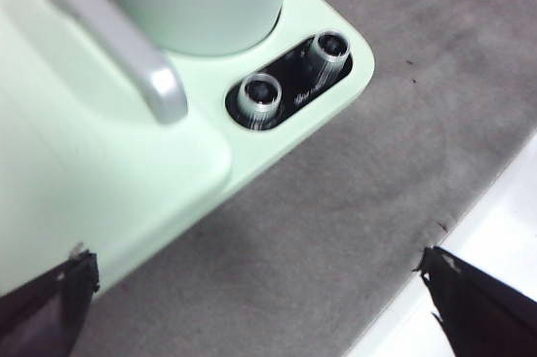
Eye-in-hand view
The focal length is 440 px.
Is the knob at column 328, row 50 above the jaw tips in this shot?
yes
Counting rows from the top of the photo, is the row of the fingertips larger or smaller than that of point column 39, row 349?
smaller
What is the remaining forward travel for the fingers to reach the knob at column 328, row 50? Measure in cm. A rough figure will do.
28 cm
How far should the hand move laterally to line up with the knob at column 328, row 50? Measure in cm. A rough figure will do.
right: 6 cm
